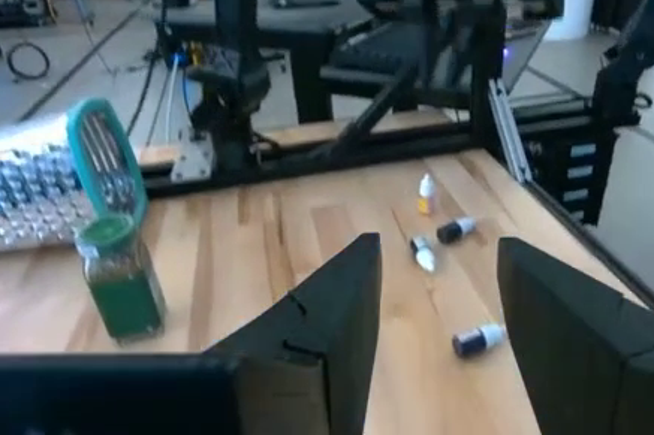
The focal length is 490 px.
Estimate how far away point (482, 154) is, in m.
0.722
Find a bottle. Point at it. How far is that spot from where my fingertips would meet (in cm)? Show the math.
Where the fingertips would meet: at (441, 255), depth ≈ 11.0 cm
Bottle: at (111, 247), depth ≈ 37.5 cm
Forward = object depth − fingertip depth = 37.5 − 11.0 = 26.5 cm
Right of the fingertips ≈ -23.2 cm
Down from the fingertips ≈ 4.1 cm
Straight-line distance = √(forward² + right² + down²) = √(26.5² + (-23.2)² + 4.1²) = 35.5 cm
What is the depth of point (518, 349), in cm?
9.3
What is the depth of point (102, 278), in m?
0.382
